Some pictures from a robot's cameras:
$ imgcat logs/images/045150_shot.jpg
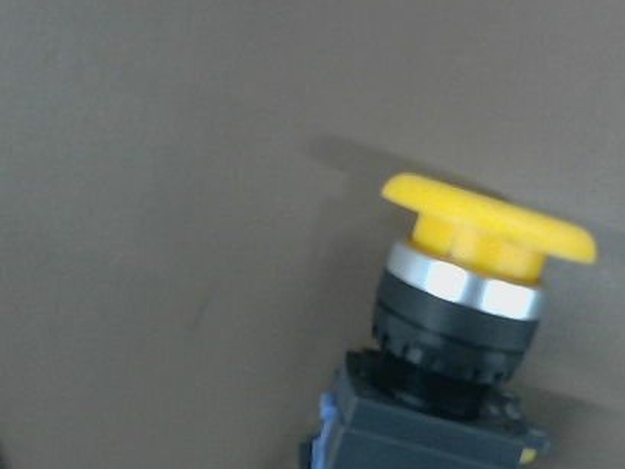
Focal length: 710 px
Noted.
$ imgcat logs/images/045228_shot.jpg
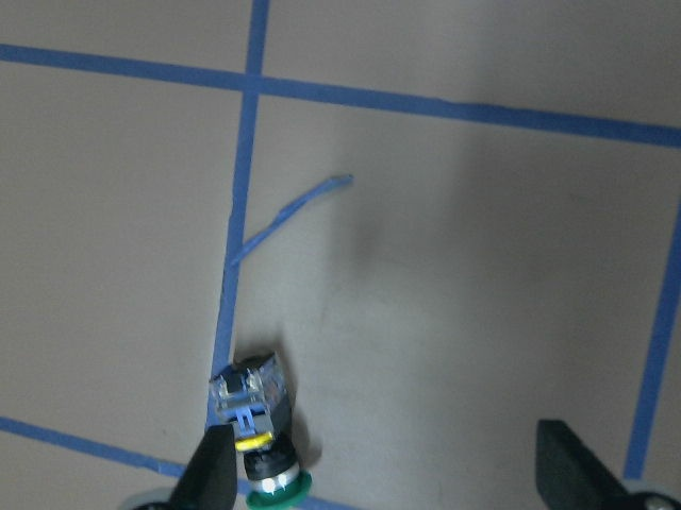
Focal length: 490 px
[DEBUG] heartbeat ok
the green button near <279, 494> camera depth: 0.268 metres
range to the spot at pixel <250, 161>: 0.284 metres
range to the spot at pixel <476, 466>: 0.281 metres
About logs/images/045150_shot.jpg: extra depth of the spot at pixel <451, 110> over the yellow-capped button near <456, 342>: 0.027 metres
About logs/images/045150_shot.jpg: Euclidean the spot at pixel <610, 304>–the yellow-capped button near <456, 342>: 0.052 metres
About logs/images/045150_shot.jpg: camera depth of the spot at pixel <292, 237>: 0.144 metres
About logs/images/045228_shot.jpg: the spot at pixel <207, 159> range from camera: 0.288 metres
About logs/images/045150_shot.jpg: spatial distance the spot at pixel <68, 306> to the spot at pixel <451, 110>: 0.087 metres
